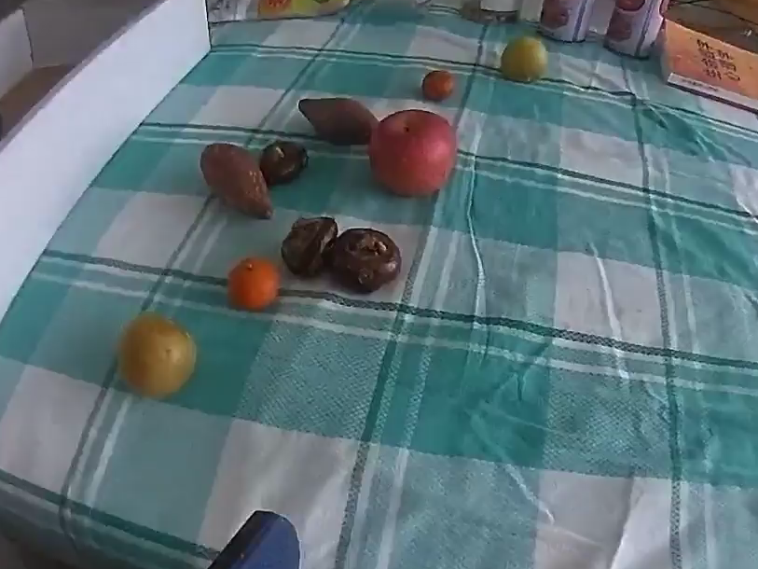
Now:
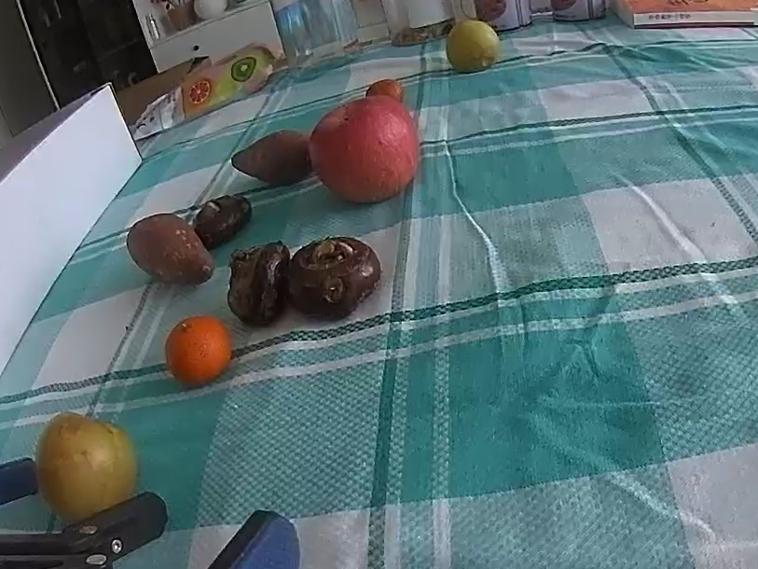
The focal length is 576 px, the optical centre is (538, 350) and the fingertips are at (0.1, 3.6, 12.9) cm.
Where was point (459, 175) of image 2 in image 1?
[475, 197]
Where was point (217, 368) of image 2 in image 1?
[266, 303]
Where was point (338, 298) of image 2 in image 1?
[367, 283]
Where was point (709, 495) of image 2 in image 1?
[558, 497]
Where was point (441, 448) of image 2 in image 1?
[412, 415]
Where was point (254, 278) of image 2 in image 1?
[310, 245]
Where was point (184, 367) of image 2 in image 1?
[242, 296]
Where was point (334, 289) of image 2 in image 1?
[366, 276]
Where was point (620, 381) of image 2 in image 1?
[533, 407]
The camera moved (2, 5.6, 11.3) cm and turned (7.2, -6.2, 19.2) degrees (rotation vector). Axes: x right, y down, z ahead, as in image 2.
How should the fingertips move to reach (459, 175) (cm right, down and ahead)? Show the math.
Match in image 1: (475, 197)
Lens distortion: small
Corrected for the turn = (475, 197) rotated by (-7.2, 6.2, -19.2) degrees = (504, 290)
Parallax in y = 290 - 175 = 115 px
Pixels from centre = 290 - 350 = -60 px
Depth = (focal length × move down - pixels from centre × move ahead) / parallax = (576 × 5.6 - (-60) × 11.3) / 115 = (3225.6 - (-678)) / 115 = 3903.6 / 115 = 33.9 cm
Right of the camera ≈ -4.9 cm
Down from the camera ≈ -10.7 cm
From the fingertips = (right, down, depth) - fingertips = (-4.9, -10.7, 33.9) - (0.1, 3.6, 12.9) = (-5.0, -14.3, 21.0) cm
Is that point where the fingertips would close? no
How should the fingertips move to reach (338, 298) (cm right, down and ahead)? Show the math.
Match in image 1: (367, 283)
Lens distortion: small
Corrected for the turn = (367, 283) rotated by (-7.2, 6.2, -19.2) degrees = (432, 403)
Parallax in y = 403 - 298 = 105 px
Pixels from centre = 403 - 350 = 53 px
Depth = (focal length × move down - pixels from centre × move ahead) / parallax = (576 × 5.6 - 53 × 11.3) / 105 = (3225.6 - 598.9) / 105 = 2626.7 / 105 = 25.0 cm
Right of the camera ≈ -9.1 cm
Down from the camera ≈ -2.3 cm
From the fingertips = (right, down, depth) - fingertips = (-9.1, -2.3, 25.0) - (0.1, 3.6, 12.9) = (-9.2, -5.9, 12.1) cm
Is that point where the fingertips would close? no
